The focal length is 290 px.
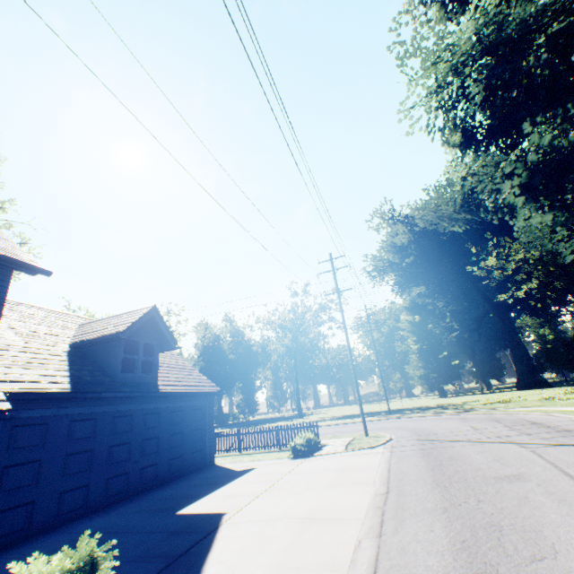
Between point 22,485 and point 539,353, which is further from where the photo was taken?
point 539,353

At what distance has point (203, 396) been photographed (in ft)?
48.5

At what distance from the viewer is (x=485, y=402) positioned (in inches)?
1201

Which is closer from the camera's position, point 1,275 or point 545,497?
point 545,497

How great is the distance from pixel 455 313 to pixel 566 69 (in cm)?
3990

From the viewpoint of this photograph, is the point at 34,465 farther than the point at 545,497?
Yes

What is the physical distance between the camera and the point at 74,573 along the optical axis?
12.6 feet

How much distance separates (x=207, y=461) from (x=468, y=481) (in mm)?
11406

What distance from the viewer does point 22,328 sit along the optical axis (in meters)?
10.5

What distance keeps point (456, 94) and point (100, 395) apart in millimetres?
26680

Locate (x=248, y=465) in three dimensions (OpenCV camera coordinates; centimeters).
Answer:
(-170, 797, 1279)

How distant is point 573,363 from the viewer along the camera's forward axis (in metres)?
27.4

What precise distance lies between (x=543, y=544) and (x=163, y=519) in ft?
25.6

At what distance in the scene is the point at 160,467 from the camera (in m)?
11.3

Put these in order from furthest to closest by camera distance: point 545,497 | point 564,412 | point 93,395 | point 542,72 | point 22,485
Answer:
point 542,72, point 564,412, point 93,395, point 22,485, point 545,497

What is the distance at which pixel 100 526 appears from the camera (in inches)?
293

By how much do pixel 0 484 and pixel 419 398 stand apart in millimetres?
70149

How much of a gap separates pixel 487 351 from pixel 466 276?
109 feet

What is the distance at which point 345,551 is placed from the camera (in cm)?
462

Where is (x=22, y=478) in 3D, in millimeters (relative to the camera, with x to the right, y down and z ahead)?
(-6712, 4866, 7293)

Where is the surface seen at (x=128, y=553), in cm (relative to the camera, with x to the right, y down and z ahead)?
(-309, 521, 560)

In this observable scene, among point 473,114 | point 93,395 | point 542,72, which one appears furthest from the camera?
point 473,114

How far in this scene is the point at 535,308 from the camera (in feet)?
159
